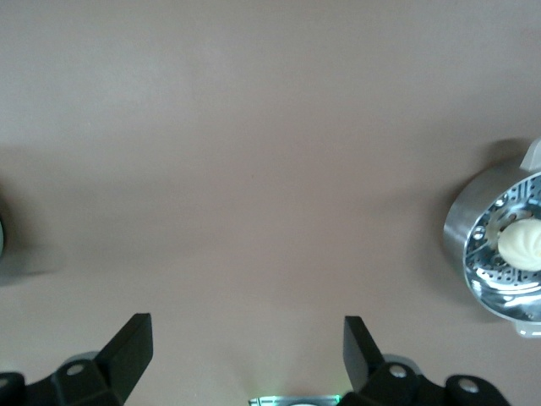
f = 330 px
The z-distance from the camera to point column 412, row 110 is 47 centimetres.
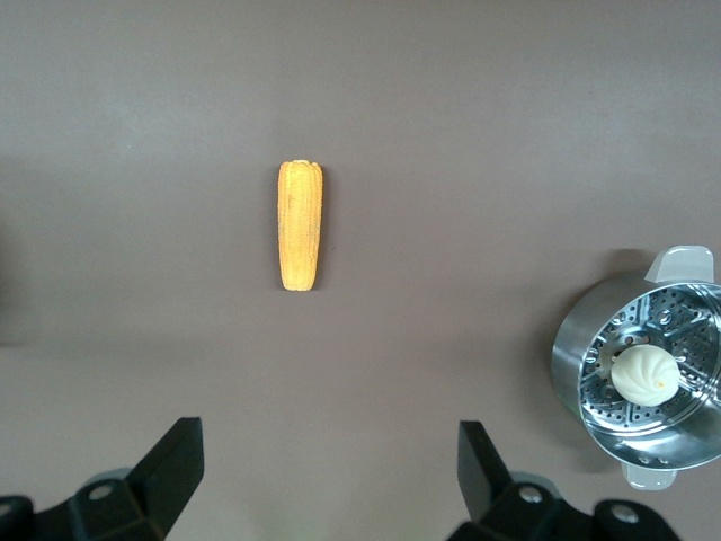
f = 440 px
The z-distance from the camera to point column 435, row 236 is 55 centimetres.
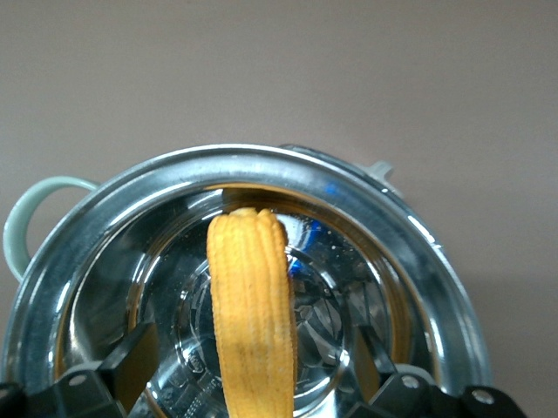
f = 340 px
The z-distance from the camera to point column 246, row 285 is 19 centimetres.
